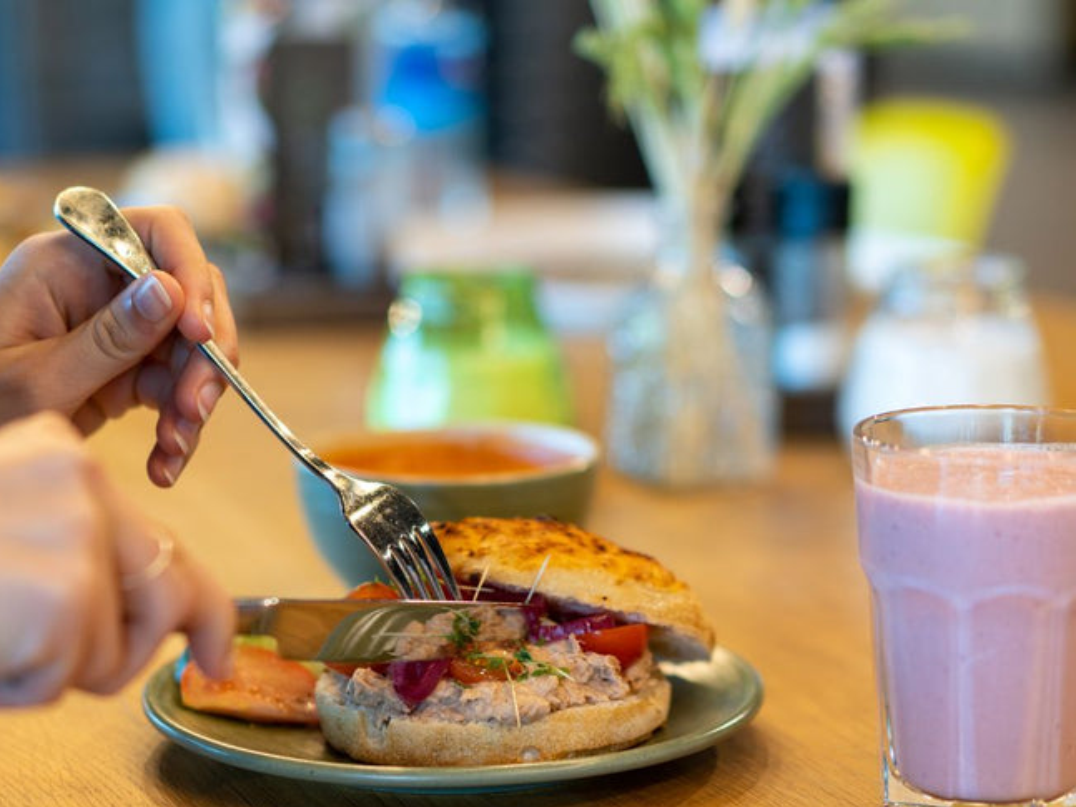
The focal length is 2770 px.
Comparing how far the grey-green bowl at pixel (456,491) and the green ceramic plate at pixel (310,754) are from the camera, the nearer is the green ceramic plate.
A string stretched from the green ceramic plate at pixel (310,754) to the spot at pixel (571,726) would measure nine centimetres.
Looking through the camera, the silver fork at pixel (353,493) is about ninety-eight centimetres away.
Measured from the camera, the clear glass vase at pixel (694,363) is one hundred thirty-nine centimetres away.
